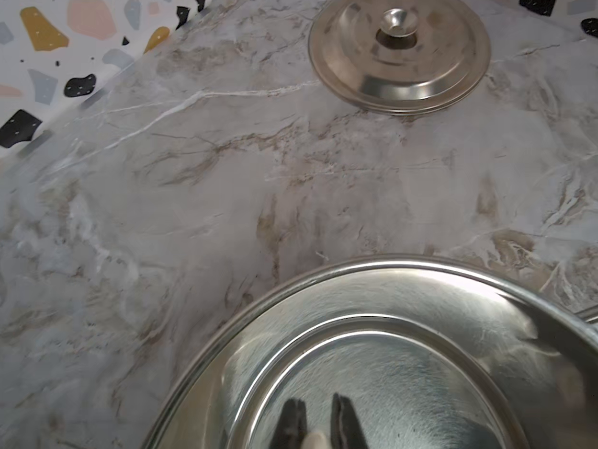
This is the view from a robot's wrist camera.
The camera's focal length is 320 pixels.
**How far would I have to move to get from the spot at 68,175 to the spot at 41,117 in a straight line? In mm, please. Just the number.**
116

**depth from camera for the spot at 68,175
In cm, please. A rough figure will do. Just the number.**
43

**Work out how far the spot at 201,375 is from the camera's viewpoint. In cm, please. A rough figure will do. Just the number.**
16

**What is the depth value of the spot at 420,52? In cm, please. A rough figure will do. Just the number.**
44

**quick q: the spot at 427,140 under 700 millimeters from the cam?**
Yes

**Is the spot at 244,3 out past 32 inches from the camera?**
No

